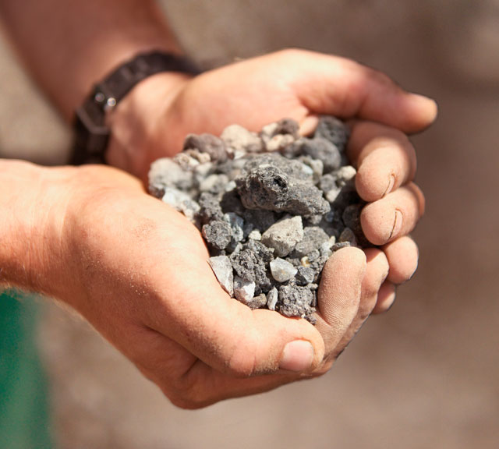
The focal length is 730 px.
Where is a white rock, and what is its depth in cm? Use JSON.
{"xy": [242, 139], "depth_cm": 34.3}
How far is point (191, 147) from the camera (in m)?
0.34
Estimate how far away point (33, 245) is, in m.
0.32
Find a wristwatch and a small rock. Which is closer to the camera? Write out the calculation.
Wristwatch: at (112, 95), depth ~ 42.9 cm
Small rock: at (207, 146), depth ~ 33.7 cm
Depths: 33.7 < 42.9
Closer: small rock
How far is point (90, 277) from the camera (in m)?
0.30
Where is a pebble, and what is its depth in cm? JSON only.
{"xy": [223, 272], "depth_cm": 29.1}
